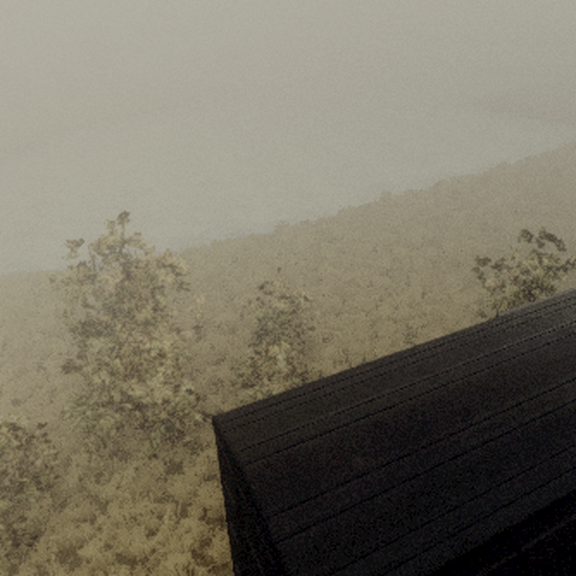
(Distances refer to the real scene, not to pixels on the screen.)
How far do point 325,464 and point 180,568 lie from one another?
6741 mm

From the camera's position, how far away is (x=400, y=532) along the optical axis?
626 cm

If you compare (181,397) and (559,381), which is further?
(181,397)

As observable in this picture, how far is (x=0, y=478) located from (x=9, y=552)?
1.80 meters

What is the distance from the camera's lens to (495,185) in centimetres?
3216

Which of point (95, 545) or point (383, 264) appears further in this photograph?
point (383, 264)

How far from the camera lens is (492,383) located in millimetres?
8042

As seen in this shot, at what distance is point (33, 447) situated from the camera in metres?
13.2

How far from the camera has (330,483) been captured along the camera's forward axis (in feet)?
22.3

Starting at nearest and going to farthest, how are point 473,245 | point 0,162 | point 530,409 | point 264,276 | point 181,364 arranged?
point 530,409 < point 181,364 < point 264,276 < point 473,245 < point 0,162

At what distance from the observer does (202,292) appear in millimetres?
22376

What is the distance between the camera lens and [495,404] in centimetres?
768

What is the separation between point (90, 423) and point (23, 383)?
4595 mm

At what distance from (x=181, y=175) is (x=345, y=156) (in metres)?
12.7

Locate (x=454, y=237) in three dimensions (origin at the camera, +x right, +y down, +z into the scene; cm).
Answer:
(822, -253, 2607)

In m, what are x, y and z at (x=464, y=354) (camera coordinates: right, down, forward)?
(2.92, 1.06, 8.88)

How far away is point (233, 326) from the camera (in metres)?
20.9

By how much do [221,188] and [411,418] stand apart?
30.8 metres

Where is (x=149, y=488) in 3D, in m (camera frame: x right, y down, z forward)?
(-3.21, 4.73, 14.43)

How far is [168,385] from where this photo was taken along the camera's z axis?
47.1 ft

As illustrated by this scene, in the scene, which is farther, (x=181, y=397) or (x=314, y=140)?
(x=314, y=140)

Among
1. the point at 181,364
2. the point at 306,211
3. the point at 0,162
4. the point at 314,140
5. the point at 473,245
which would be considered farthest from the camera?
the point at 314,140
